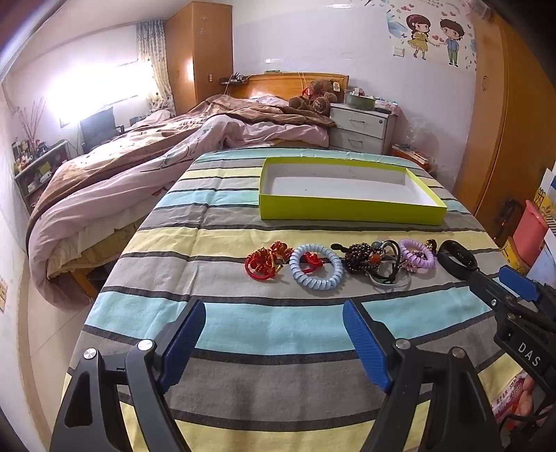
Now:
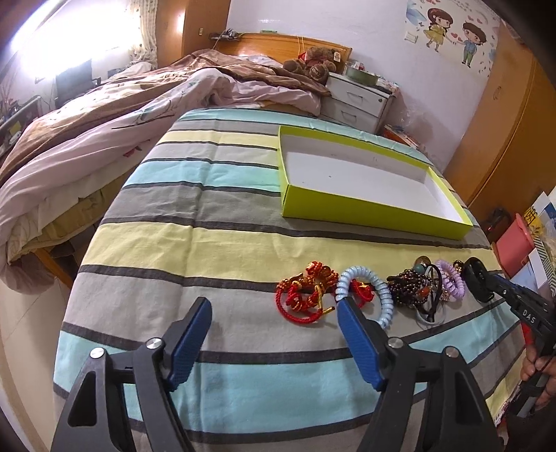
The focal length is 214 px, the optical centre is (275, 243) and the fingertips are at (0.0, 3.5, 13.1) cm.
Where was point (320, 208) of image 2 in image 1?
[286, 209]
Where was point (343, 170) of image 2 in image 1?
[320, 184]
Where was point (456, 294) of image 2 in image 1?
[422, 265]
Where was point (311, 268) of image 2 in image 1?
[272, 245]
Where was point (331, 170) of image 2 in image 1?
[309, 185]
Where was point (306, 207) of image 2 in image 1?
[277, 209]
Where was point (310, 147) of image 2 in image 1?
[293, 171]
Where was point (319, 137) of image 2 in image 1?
[299, 162]
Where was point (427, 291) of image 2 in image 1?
[378, 258]
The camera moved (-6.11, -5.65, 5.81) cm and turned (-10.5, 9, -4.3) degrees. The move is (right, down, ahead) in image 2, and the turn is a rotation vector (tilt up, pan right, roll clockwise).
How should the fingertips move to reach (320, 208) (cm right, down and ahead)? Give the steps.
Match in image 1: (286, 209)
Lens distortion: small
Without the rotation = (286, 209) rotated by (10.5, -9, 4.3) degrees = (256, 167)
Disparity in x = 256 - 320 = -64 px
Pixels from centre = 256 - 275 = -19 px
Depth = (focal length * move right - pixels from centre * move ahead) / disparity = (214 * (-6.11) - (-19) * 5.81) / (-64) = (-1307.54 - (-110.39)) / (-64) = -1197.15 / (-64) = 18.7 cm
Right of the camera ≈ 4.1 cm
Down from the camera ≈ -3.2 cm
Offset = (right, down, depth) - fingertips = (4.1, -3.2, 18.7) - (0.0, 3.5, 13.1) = (4.1, -6.7, 5.6) cm
Would closing now pinch that exact spot? no
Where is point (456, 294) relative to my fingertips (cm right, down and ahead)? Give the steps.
Match in image 1: (422, 265)
Lens distortion: too large to triangulate
Depth ≈ 15.2 cm
Right of the camera ≈ 18.1 cm
Down from the camera ≈ 5.1 cm
Offset = (right, down, depth) - fingertips = (18.1, 5.1, 15.2) - (0.0, 3.5, 13.1) = (18.1, 1.6, 2.1) cm
Would closing now pinch that exact spot? no
